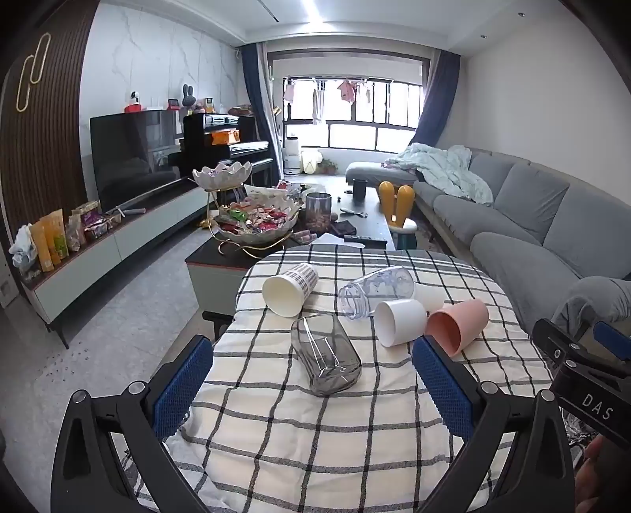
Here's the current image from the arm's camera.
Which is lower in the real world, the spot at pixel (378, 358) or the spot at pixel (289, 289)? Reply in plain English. The one that's lower is the spot at pixel (378, 358).
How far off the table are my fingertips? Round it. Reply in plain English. The fingertips are 7 inches off the table.
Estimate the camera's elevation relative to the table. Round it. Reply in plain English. The camera is 11 inches above the table.
